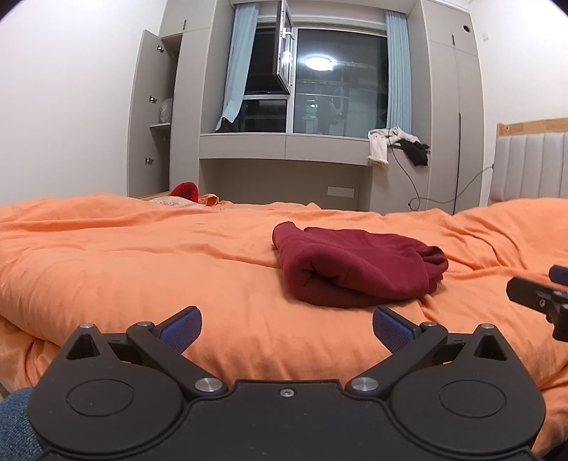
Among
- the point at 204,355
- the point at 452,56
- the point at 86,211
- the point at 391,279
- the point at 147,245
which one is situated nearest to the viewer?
the point at 204,355

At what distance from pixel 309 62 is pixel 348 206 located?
1.679m

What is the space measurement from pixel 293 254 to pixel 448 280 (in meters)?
0.285

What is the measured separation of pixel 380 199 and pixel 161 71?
7.604 feet

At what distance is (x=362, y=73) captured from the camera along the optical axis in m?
2.424

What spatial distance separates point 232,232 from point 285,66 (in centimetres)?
230.3

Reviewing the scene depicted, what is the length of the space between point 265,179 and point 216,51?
1355mm

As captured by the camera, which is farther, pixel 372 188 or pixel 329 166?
pixel 329 166

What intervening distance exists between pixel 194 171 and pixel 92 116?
38.52 inches

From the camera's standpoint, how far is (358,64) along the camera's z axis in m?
2.393

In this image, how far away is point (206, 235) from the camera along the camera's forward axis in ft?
1.883

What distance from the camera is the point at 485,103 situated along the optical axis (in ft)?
5.242

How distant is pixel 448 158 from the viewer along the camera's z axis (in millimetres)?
1779

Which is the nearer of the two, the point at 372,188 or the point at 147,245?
the point at 147,245

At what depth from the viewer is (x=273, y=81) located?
2.358 meters

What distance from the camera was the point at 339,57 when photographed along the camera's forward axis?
2373 millimetres

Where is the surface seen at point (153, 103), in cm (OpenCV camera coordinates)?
(-127.1, -130.2, 191.8)

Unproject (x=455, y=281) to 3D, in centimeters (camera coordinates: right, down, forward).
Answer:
(27.3, 5.9, 38.3)

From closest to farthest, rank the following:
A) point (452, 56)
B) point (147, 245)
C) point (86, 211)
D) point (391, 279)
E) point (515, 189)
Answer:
point (391, 279)
point (147, 245)
point (86, 211)
point (515, 189)
point (452, 56)

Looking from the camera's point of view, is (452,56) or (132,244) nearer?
(132,244)

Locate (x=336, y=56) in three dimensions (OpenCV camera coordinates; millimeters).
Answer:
(487, -2109, 2370)

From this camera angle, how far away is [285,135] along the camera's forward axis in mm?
1879

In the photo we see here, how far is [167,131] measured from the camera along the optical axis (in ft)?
7.223
